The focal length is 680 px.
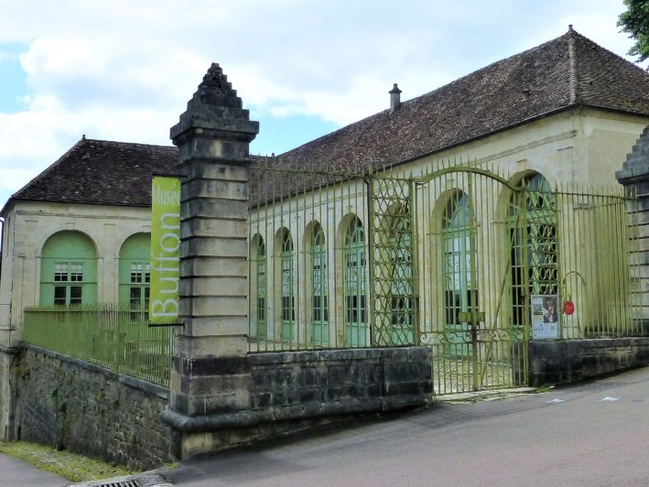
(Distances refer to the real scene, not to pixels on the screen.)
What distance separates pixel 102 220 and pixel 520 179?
18236mm

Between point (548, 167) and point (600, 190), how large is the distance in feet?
4.32

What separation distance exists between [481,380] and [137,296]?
21.6 meters

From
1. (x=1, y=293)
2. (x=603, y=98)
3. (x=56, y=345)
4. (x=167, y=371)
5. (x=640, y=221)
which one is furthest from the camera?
(x=1, y=293)

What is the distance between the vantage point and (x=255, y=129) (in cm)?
853

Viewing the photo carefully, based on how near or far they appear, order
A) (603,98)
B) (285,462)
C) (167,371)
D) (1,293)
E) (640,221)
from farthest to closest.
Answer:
1. (1,293)
2. (603,98)
3. (640,221)
4. (167,371)
5. (285,462)

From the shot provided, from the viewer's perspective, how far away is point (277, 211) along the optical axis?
18626 millimetres

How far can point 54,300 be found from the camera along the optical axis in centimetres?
2776

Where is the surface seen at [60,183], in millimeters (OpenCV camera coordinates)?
(-10649, -2421, 28067)

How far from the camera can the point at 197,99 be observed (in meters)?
8.31

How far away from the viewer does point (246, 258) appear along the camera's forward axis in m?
8.41

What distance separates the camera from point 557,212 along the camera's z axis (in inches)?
437

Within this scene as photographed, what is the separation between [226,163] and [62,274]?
21.9 metres

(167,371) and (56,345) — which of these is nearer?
(167,371)

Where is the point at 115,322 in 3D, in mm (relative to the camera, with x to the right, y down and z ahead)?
(-3799, 1444, 12575)

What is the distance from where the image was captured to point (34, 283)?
2696cm

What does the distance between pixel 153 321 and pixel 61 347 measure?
10.7 meters

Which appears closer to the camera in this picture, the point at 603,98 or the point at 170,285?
the point at 170,285

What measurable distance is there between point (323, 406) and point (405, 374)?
129 centimetres

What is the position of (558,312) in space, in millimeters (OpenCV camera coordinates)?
(3662, 1079, 10581)

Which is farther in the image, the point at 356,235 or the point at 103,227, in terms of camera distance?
the point at 103,227

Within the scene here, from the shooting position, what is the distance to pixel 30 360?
22473mm

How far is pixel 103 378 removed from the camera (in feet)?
42.9
